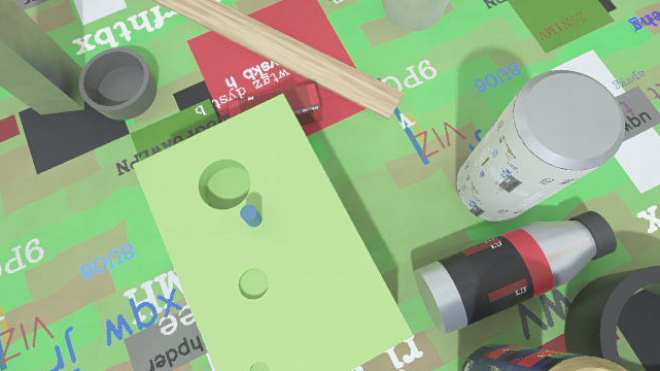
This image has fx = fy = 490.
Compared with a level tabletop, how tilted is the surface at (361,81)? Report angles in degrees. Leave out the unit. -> 0
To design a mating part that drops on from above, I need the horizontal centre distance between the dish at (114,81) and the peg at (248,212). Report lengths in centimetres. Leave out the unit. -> 17.2
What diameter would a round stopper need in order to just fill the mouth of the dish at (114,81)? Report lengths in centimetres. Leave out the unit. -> 4.7
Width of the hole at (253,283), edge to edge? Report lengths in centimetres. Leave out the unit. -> 1.7
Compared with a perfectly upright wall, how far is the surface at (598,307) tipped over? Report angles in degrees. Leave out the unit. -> 0
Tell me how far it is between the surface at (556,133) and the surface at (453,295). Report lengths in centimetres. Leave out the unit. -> 11.9
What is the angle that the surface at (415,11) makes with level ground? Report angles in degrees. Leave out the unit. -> 86
